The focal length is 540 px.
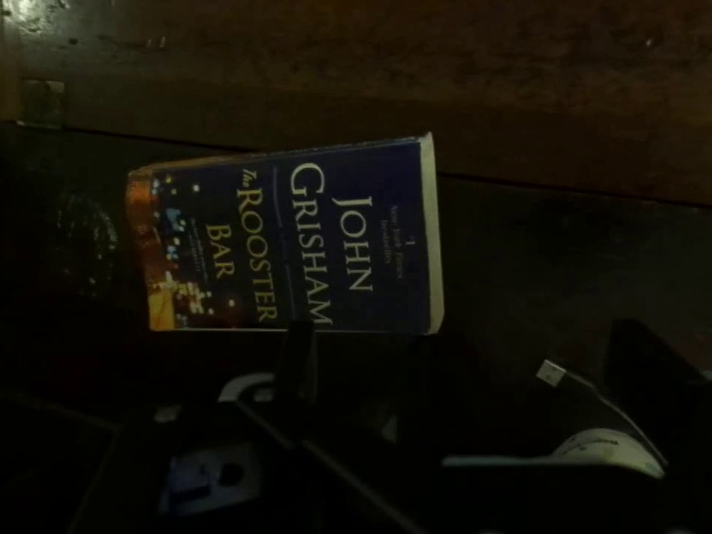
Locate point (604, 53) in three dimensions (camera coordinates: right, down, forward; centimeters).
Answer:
(12.2, -10.5, 26.8)

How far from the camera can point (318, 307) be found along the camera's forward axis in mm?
317

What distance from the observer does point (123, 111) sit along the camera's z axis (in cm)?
37.7

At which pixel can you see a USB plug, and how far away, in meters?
(550, 373), 0.306 meters

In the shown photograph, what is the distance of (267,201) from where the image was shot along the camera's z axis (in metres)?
0.309

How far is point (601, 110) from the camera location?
0.273 metres

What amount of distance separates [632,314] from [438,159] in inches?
5.23

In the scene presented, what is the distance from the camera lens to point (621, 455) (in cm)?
27.2

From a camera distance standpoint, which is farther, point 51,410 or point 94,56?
point 51,410

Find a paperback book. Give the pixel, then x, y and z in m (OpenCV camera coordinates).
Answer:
(294, 241), at (-0.035, -0.015, 0.311)

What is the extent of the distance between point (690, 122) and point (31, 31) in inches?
16.70

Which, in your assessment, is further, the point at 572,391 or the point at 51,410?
the point at 51,410

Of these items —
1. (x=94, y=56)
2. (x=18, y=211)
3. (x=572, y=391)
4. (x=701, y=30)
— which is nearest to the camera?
(x=701, y=30)

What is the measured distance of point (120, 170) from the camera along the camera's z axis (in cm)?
38.6

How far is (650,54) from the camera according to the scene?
26.1 cm

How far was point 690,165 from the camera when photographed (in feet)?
0.866

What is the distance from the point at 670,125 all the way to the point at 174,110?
0.292 meters

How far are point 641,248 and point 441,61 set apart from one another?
144mm

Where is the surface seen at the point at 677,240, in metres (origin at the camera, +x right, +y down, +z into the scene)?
(0.162, -0.013, 0.272)
